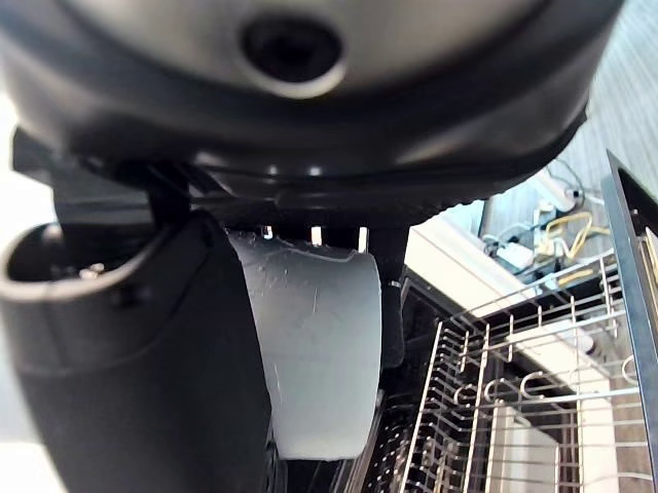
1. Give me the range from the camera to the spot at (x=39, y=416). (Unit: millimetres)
51 mm
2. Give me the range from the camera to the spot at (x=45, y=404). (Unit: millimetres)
50 mm
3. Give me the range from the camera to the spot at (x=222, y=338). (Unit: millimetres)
65 mm
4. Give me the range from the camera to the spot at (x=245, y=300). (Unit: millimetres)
74 mm
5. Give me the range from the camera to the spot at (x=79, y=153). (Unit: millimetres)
51 mm
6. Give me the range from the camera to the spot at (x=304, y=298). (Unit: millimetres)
92 mm
